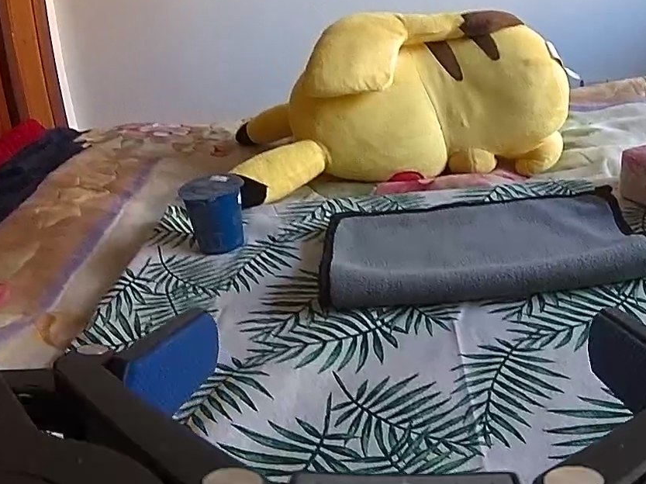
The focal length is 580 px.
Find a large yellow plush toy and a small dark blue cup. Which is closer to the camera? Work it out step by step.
Large yellow plush toy: at (426, 108), depth: about 76.1 cm
Small dark blue cup: at (212, 213), depth: about 55.4 cm
Depths: 55.4 < 76.1
Closer to the camera: small dark blue cup
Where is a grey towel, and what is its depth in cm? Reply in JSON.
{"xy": [484, 256], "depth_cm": 51.4}
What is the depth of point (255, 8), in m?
1.721
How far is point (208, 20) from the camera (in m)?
1.729
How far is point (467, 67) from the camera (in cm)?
77.0
